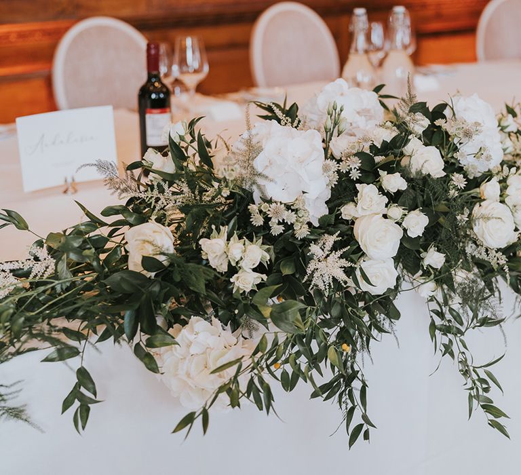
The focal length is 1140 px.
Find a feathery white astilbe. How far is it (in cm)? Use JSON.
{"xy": [327, 264], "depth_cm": 199.9}
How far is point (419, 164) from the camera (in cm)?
212.8
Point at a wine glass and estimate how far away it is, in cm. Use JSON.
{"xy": [190, 62], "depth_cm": 337.6}
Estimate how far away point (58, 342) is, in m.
1.97
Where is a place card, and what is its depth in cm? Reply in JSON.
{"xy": [64, 145], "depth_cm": 264.0}
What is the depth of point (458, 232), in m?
2.17
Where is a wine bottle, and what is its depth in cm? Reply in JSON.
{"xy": [154, 105], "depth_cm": 276.3}
